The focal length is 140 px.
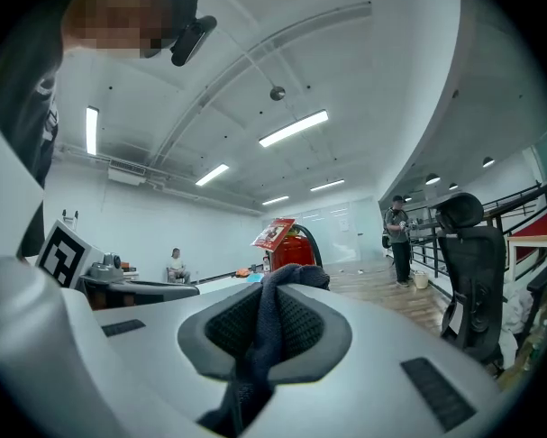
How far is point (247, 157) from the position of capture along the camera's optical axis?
3873mm

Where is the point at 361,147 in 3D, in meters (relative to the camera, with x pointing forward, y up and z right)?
(3.757, 2.347, 2.945)

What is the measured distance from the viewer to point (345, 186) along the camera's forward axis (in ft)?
17.252

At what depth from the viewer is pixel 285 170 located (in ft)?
16.361

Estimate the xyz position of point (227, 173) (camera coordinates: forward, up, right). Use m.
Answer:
(4.557, 1.624, -1.636)

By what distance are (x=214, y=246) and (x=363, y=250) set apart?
5631mm

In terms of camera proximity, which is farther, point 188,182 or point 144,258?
point 188,182

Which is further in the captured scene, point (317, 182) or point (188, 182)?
point (317, 182)

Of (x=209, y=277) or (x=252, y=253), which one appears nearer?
(x=209, y=277)

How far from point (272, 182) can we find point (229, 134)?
316.9 cm

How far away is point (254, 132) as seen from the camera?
2.932 metres

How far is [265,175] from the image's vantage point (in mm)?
5141

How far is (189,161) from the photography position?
349.4 cm

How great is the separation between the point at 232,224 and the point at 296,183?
3385 millimetres

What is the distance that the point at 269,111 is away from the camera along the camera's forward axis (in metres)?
2.401

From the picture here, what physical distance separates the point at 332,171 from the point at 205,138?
457.8 cm

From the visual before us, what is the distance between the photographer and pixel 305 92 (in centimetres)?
199.6
